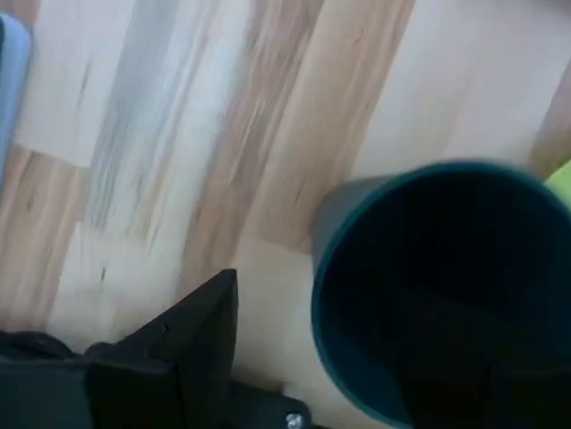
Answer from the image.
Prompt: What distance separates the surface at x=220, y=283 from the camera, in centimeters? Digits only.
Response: 9.4

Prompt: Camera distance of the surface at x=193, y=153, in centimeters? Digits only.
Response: 20.5

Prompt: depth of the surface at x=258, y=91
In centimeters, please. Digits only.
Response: 20.2

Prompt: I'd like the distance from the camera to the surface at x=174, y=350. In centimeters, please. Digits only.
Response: 6.1

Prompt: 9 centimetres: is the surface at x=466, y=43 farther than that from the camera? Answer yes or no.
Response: Yes

